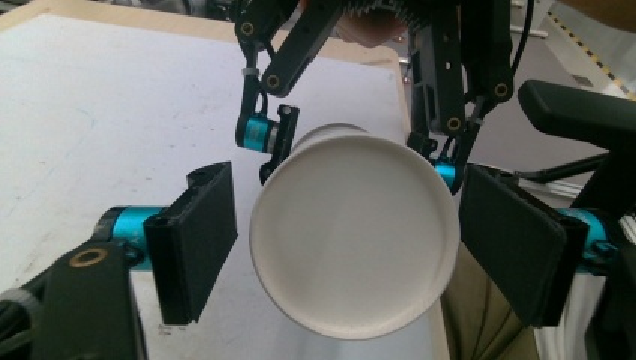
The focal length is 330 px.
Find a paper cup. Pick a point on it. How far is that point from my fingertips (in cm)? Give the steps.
Where the fingertips would meet: pixel (345, 201), depth ≈ 11.4 cm
Paper cup: pixel (354, 231), depth ≈ 8.2 cm
Forward = object depth - fingertip depth = 8.2 - 11.4 = -3.2 cm
Right of the fingertips ≈ 0.0 cm
Down from the fingertips ≈ 0.6 cm
Straight-line distance = √(forward² + right² + down²) = √((-3.2)² + 0.0² + 0.6²) = 3.3 cm
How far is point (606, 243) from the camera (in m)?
0.07
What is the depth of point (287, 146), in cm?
14.7
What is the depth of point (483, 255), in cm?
9.4
